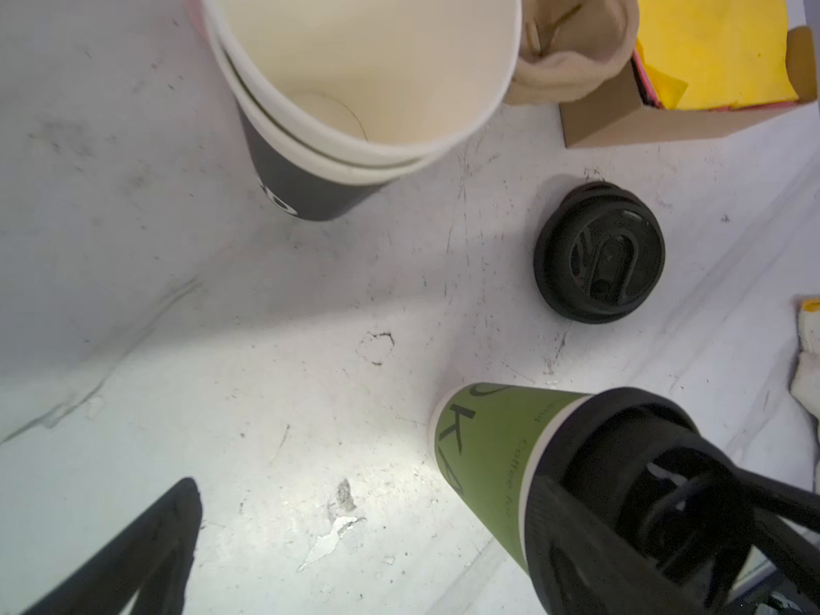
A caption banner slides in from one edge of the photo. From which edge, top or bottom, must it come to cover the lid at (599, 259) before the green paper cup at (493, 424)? Top
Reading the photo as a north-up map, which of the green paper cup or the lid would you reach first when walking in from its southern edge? The green paper cup
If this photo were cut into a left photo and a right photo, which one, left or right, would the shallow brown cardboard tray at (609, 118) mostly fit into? Right
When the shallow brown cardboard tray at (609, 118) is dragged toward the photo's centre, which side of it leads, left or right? Left
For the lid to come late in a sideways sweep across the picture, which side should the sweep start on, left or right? Left
